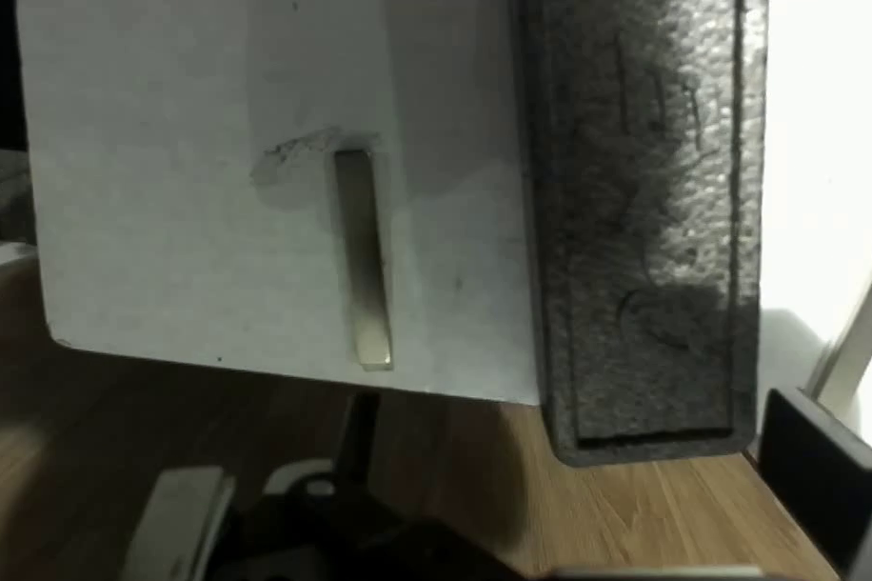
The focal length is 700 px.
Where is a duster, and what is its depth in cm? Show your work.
Pixel: (651, 238)
Edges: (532, 232), (761, 232)
Span in pixels = 761 − 532 = 229 px
True span ≈ 5.1 cm
Distance from the camera = focal length × true span ÷ span in pixels = 700 × 5.1 ÷ 229 = 15.6 cm
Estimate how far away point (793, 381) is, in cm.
19.1
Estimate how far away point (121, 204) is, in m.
0.196
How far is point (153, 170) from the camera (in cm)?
19.2
